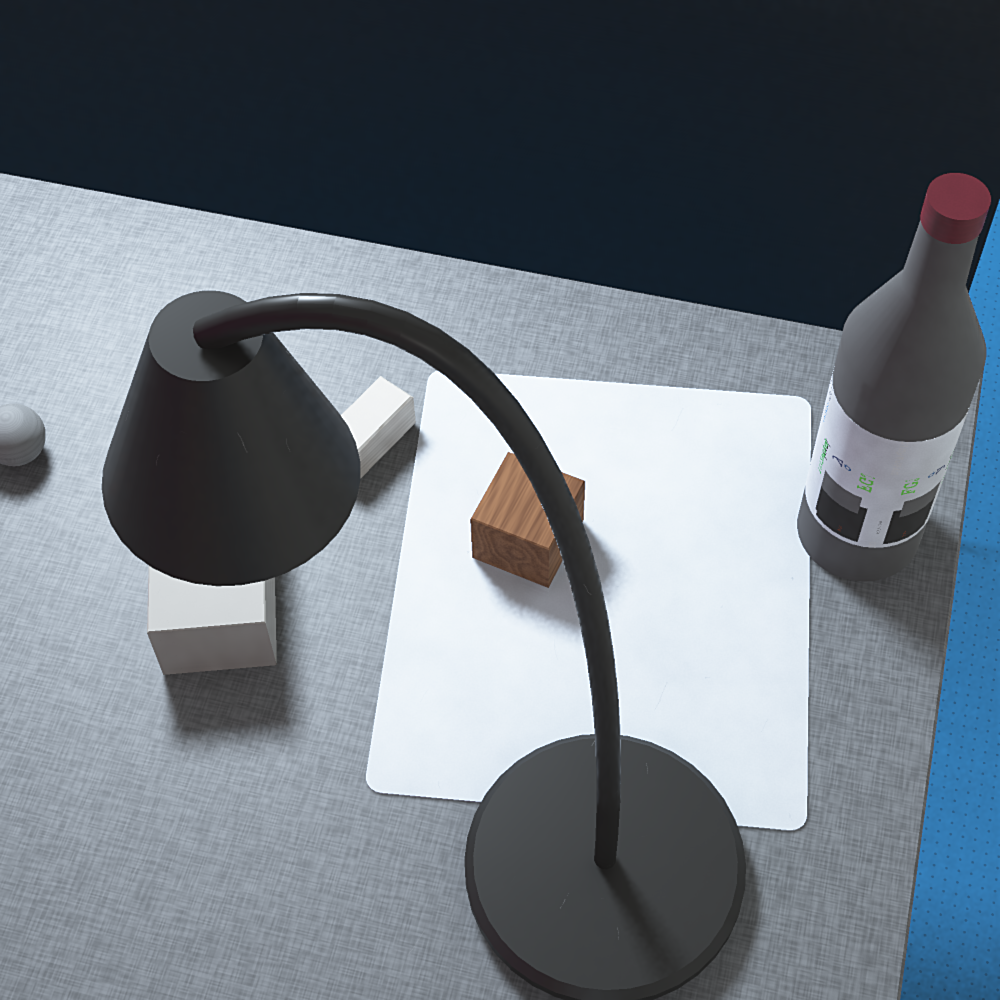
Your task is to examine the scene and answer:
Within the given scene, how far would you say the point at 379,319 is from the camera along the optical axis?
58.1cm

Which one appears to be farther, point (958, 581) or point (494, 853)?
point (958, 581)

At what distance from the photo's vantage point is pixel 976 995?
156.1cm

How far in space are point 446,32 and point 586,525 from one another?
0.494 m

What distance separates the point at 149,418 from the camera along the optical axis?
0.625 meters

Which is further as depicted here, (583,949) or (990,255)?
(990,255)

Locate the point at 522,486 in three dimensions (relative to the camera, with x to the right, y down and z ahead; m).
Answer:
(0.014, -0.008, 1.049)

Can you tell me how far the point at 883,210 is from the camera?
1424mm

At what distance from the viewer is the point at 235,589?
1007 millimetres

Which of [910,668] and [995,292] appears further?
[995,292]

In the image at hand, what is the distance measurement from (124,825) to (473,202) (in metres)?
0.736

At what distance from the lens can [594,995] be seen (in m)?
0.915

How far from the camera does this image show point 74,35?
149.2cm

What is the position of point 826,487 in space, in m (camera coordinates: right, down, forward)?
(0.189, -0.007, 1.009)

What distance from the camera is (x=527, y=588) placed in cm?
106.5

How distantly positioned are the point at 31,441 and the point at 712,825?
48.3 centimetres

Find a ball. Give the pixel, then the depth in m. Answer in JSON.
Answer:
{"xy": [20, 434], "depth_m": 1.091}

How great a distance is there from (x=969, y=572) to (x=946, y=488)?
2.386 ft
